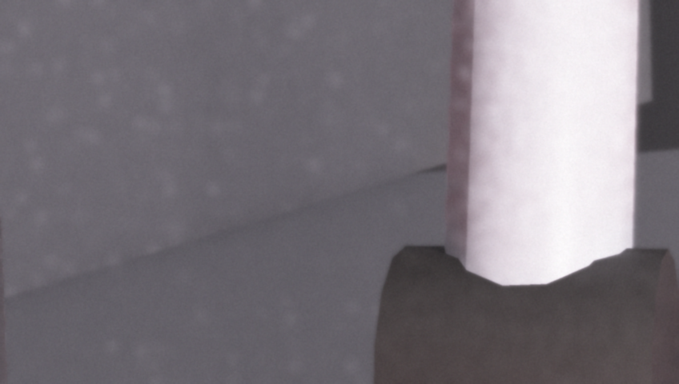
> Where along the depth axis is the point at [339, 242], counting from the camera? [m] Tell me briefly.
Roughly 4.56 meters from the viewpoint.
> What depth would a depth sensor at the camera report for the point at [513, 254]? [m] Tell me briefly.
Maybe 0.66 meters.
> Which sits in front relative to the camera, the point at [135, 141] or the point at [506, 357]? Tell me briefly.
That's the point at [506, 357].
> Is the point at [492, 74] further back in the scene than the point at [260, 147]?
nope
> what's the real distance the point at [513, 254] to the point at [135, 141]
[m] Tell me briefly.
Roughly 3.86 meters in a straight line.
